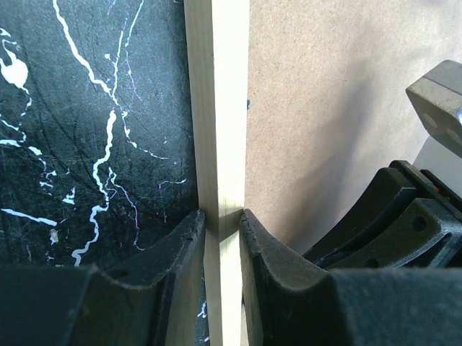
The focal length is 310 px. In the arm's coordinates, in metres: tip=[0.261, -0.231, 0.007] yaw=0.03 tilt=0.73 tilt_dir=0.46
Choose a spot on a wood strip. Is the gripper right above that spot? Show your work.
Wood strip: pixel (215, 17)
Spot straight below the gripper: (219, 213)
Error right in the image: about -0.003 m
Error up in the image: about 0.085 m
Image right, in the arm's axes = (cos(yaw), sin(yaw)) = (cos(0.03), sin(0.03)) = (1.000, 0.030)
Image up, in the arm's axes = (-sin(yaw), cos(yaw)) = (-0.030, 1.000)
Move = error right * image right + error up * image up = -0.003 * (1.000, 0.030) + 0.085 * (-0.030, 1.000) = (-0.006, 0.085) m
Target = tip + move = (0.261, -0.231) + (-0.006, 0.085) = (0.255, -0.146) m
Distance to move = sqrt((-0.006)^2 + 0.085^2) = 0.085 m
Lined up (within 0.02 m)? 0.085 >= 0.02, so no
